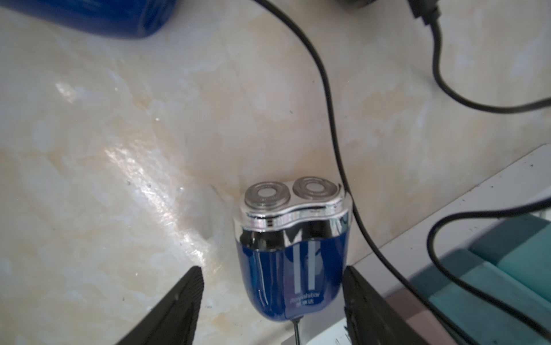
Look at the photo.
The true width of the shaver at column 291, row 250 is 4.8 centimeters.
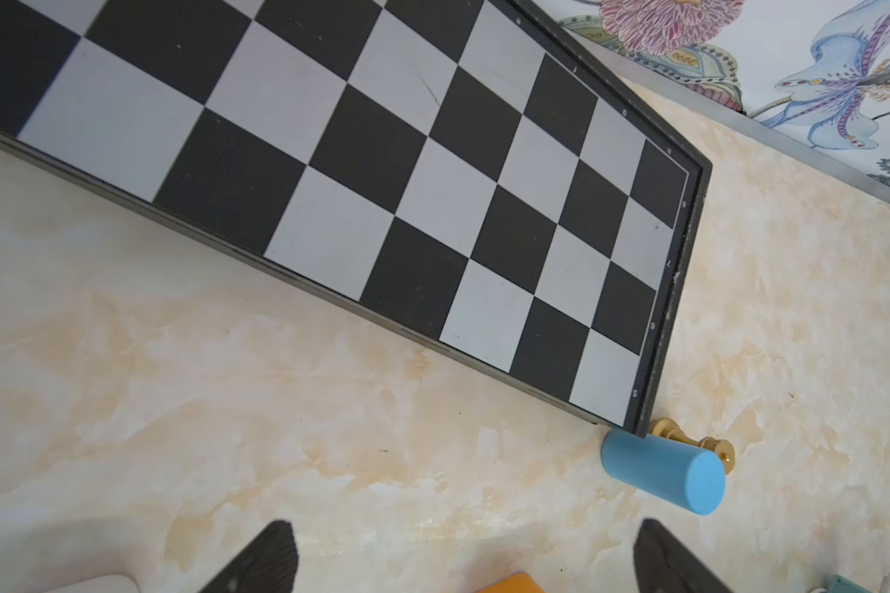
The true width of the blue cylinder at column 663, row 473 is 3.0 centimeters.
